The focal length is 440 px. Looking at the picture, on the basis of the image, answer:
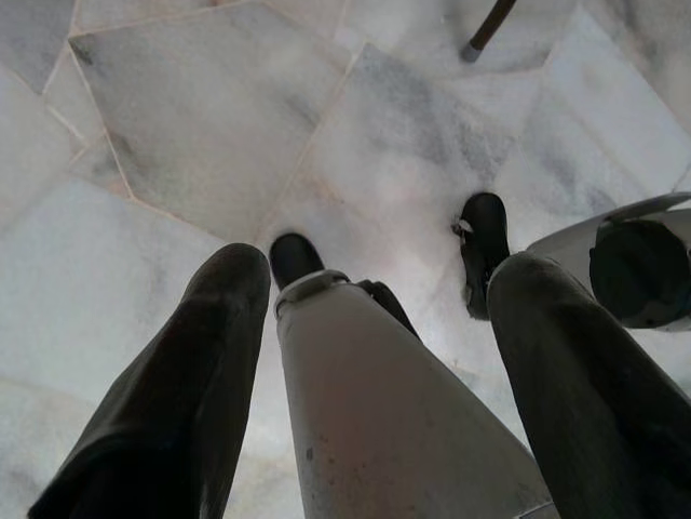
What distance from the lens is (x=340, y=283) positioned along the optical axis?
1.037ft

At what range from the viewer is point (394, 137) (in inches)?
25.15

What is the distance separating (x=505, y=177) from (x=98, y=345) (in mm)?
645

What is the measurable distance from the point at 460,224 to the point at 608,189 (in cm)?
25.9

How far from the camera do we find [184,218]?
60.7cm

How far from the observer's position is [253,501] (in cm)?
68.4

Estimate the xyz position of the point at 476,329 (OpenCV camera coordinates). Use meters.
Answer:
(0.205, 0.117, 0.699)

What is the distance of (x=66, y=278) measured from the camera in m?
0.59

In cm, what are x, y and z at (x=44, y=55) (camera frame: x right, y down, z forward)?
(-38.4, -25.3, 55.4)

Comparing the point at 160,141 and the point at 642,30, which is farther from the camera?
the point at 642,30

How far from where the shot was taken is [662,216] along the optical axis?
30.6cm

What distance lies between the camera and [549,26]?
652 millimetres

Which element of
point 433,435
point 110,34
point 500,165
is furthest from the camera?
point 500,165

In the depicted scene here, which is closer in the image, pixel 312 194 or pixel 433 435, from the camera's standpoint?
pixel 433 435

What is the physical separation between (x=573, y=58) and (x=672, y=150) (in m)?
0.23

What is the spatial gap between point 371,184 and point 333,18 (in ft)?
0.76

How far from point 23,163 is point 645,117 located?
915 mm

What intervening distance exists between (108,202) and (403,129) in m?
0.42

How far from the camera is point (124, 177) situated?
1.928 ft

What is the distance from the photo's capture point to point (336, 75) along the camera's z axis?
0.61 m

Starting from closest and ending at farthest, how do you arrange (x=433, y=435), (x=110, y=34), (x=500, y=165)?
(x=433, y=435) → (x=110, y=34) → (x=500, y=165)

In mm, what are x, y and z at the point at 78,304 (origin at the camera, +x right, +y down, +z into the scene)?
(-372, 67, 600)
